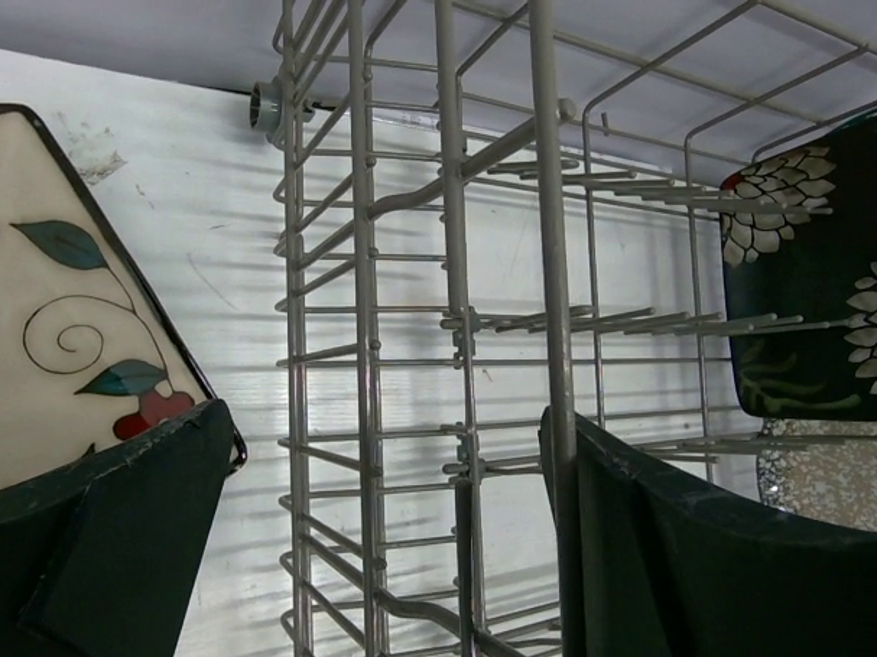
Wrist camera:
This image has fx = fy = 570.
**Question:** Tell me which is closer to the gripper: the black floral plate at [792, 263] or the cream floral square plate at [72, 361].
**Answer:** The cream floral square plate

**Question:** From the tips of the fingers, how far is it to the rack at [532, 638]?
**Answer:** 0.306 meters

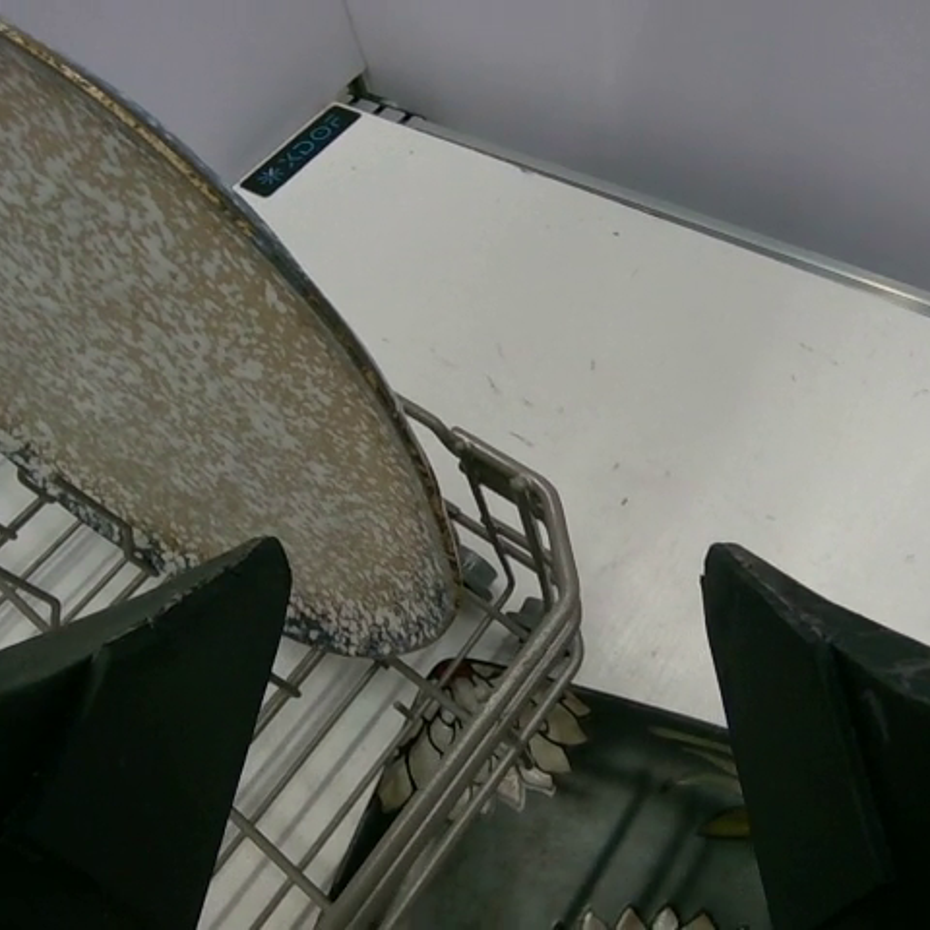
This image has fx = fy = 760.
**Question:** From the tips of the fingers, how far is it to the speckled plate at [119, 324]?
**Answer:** 0.159 meters

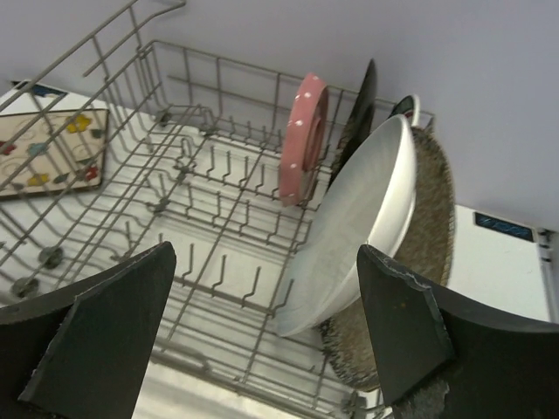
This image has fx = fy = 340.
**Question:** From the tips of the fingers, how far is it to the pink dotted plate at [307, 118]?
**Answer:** 0.307 meters

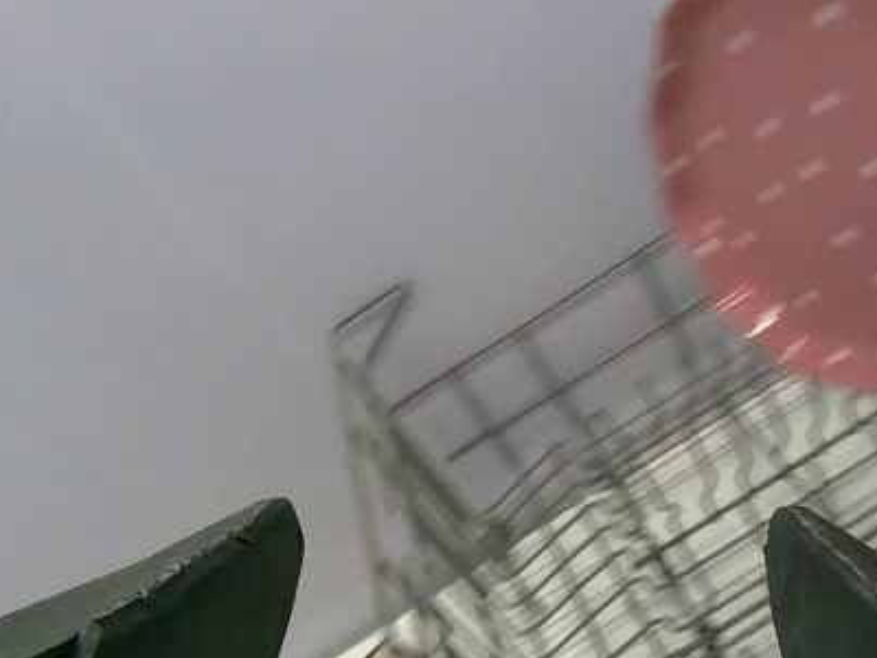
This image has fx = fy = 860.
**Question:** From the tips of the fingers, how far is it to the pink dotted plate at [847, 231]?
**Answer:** 0.280 meters

